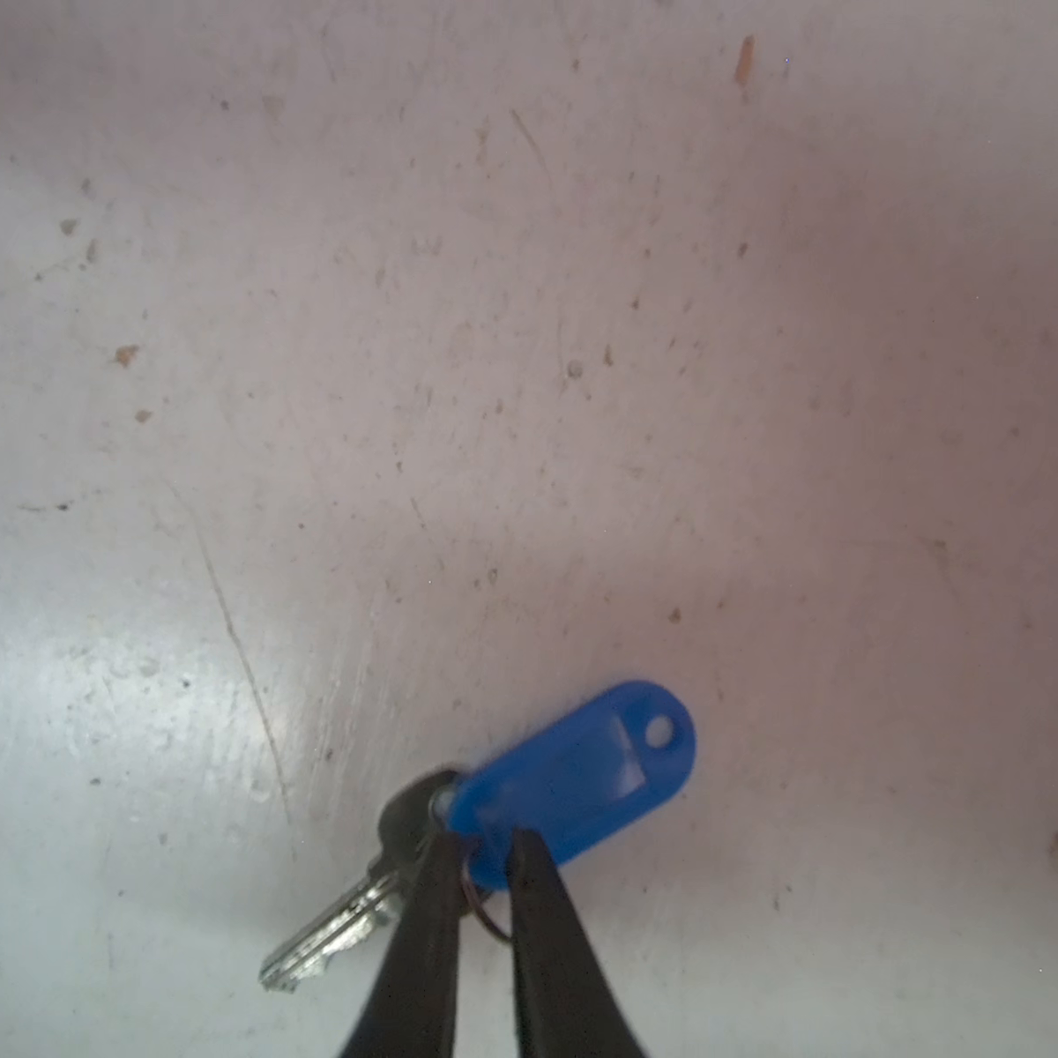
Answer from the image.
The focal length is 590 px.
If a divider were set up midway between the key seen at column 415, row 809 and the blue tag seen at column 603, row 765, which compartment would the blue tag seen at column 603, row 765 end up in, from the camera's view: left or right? right
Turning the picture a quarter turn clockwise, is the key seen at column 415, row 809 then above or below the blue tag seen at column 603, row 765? above
